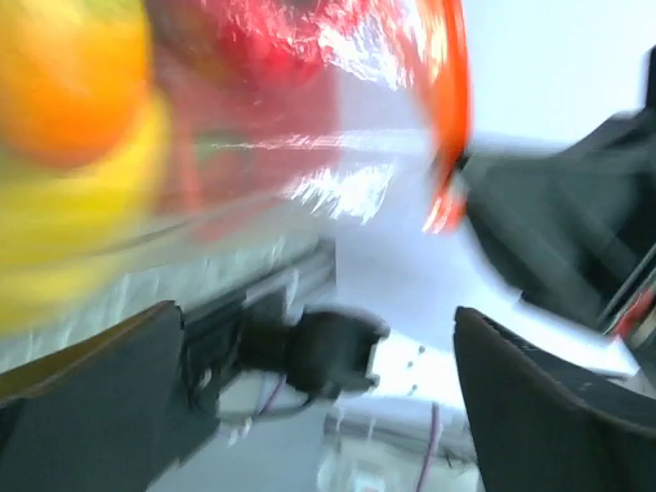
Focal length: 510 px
**So how far away from us is the point at (130, 443) in this picture? Measure in millimetres. Roughly is fine.**
113 millimeters

**Say whether the point at (409, 70) is located less than 100 millimeters from the camera that shot this.**
No

**In terms of distance from the camera, does the point at (151, 363) exceed the point at (538, 62)?**
No

**Where along the depth axis is the point at (584, 228), counting from the camera? Measure in millimetres. Roughly is fine.**
187 millimeters

**I'd like the distance from the camera to the point at (483, 14). Measure in millimetres. Roughly is fine.**
662 millimeters

**Can you tell how far the point at (407, 263) is from the camera? Measure in millimetres. Roughly is fine.**
773 millimeters

